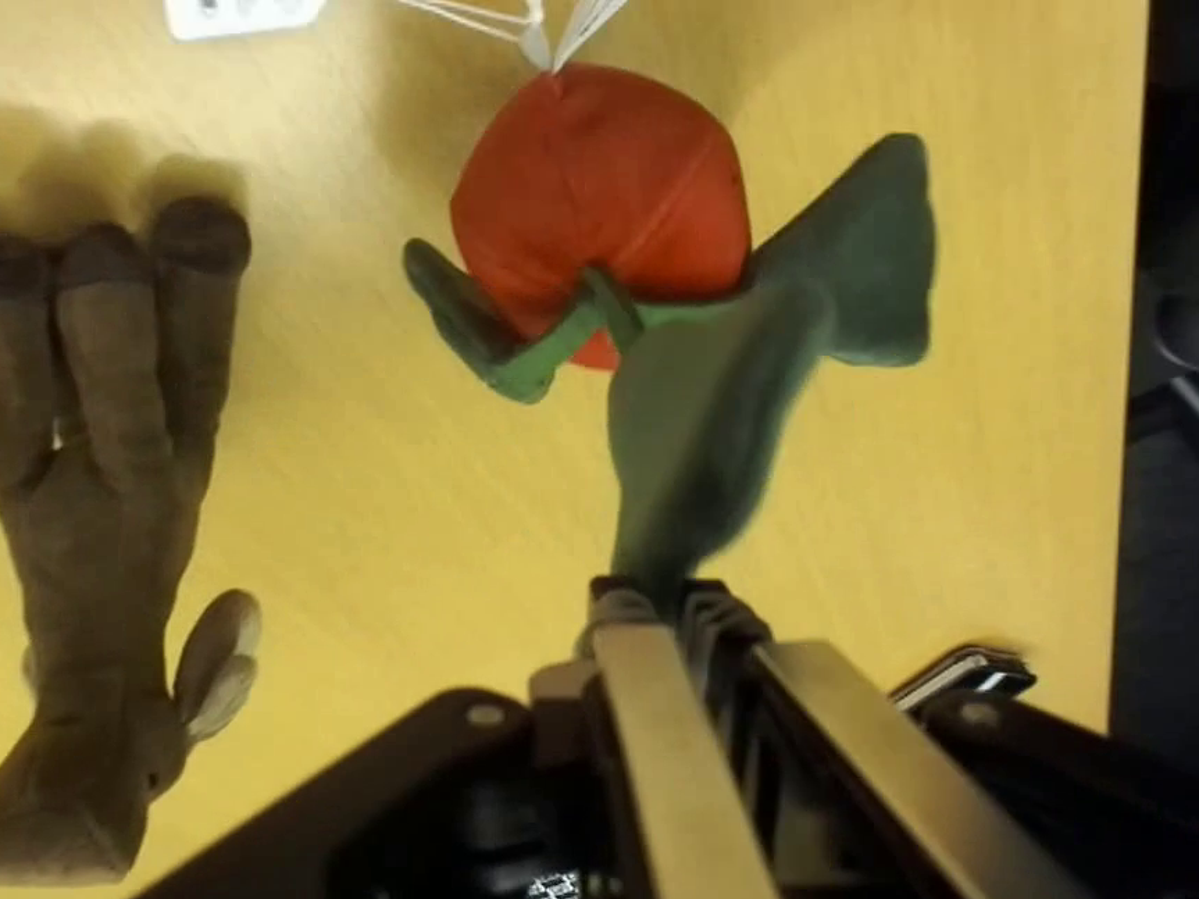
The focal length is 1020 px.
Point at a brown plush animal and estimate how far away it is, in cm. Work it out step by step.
Pixel: (88, 324)
Edge pixels: (82, 232), (132, 861)
Size in pixels = √((132 - 82)² + (861 - 232)²) = 631 px
Actual size ≈ 18.5 cm
Distance from the camera = focal length · actual size / size in pixels = 1020 · 18.5 / 631 = 29.9 cm
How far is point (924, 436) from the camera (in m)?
0.491
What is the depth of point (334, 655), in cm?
55.2
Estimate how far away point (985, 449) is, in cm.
50.6
